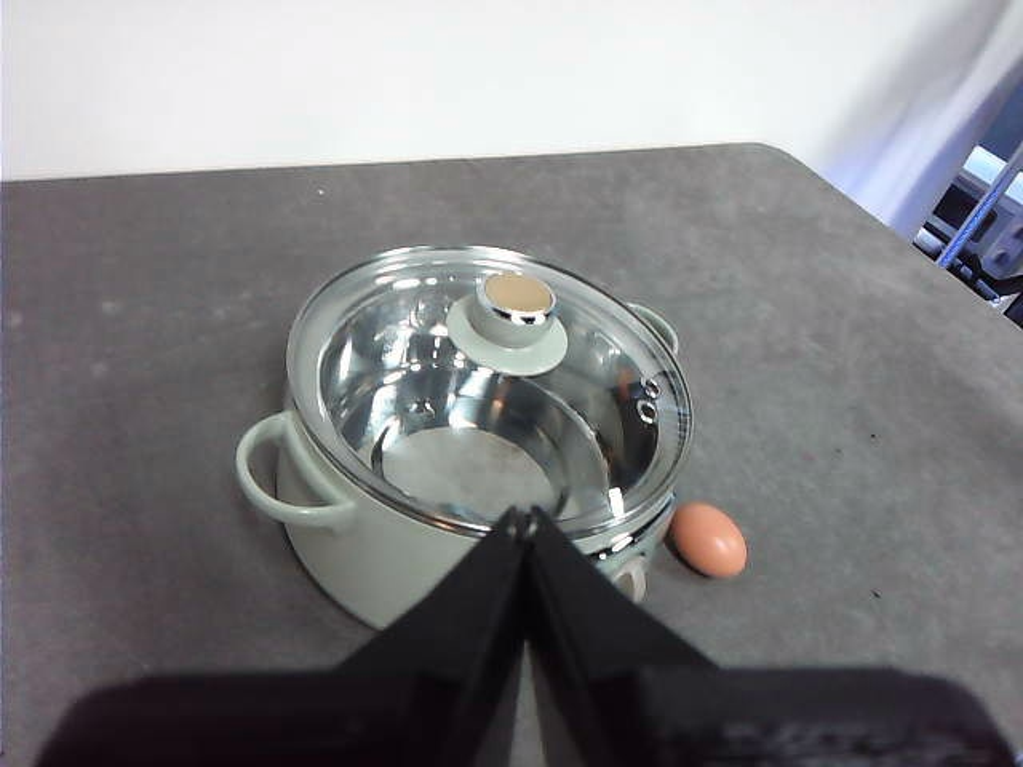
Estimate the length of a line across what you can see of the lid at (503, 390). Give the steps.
Actual size ≈ 23.8 cm
Endpoints: (291, 387), (687, 394)
Size in pixels = √((687 - 291)² + (394 - 387)²) = 396 px
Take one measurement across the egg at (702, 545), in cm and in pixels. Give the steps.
Actual size ≈ 4.3 cm
Endpoints: (686, 562), (729, 519)
Size in pixels = √((729 - 686)² + (562 - 519)²) = 61 px
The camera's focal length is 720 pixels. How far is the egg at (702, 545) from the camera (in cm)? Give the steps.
Depth = focal length · actual size / size in pixels = 720 · 4.3 / 61 = 50.8 cm
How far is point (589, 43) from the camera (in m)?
0.88
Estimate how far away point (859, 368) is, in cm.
75.4
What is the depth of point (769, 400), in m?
0.69
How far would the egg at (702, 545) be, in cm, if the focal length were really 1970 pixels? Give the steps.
Depth = focal length · actual size / size in pixels = 1970 · 4.3 / 61 = 138.9 cm
